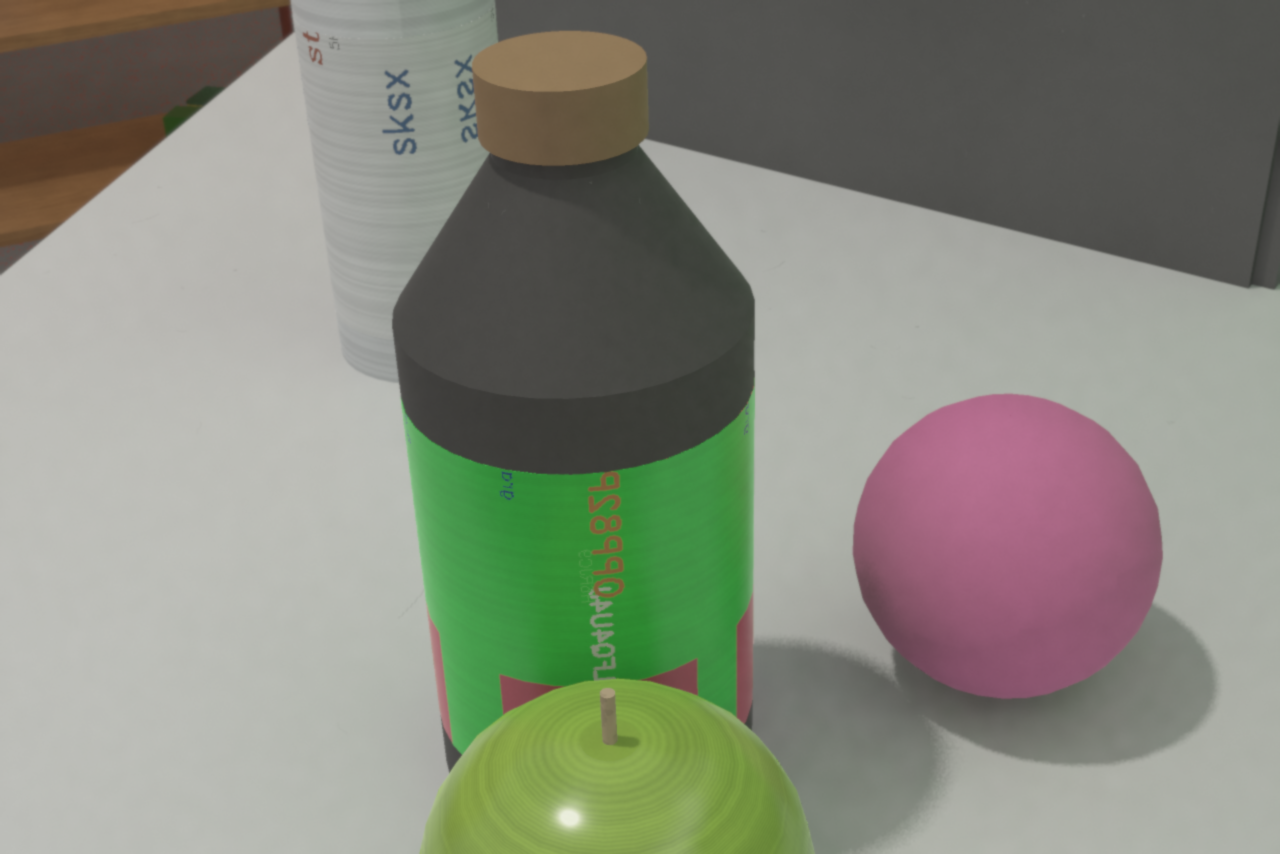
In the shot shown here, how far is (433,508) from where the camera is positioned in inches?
12.26

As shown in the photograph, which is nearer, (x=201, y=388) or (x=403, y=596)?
(x=403, y=596)

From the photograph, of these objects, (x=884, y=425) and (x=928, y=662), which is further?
(x=884, y=425)

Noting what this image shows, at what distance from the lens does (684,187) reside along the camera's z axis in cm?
61.9

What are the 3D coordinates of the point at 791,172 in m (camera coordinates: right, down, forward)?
(0.057, -0.095, 0.624)

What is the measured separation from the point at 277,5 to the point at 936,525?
1940 mm

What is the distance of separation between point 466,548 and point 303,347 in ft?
0.764

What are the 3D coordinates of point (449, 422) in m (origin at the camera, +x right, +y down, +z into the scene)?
(-0.034, -0.001, 0.294)

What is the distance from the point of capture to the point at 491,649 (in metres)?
0.318

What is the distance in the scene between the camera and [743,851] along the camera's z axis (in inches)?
10.54

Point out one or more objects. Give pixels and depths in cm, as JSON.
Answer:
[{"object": "ball", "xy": [1007, 546], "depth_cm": 33.7}]

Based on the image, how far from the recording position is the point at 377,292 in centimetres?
48.8

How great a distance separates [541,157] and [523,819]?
109mm

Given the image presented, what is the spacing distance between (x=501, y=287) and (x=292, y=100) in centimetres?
45.3

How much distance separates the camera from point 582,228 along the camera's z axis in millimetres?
284

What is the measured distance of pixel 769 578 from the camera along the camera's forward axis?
0.416 metres

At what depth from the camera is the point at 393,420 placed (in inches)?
19.11

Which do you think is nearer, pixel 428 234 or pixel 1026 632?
pixel 1026 632
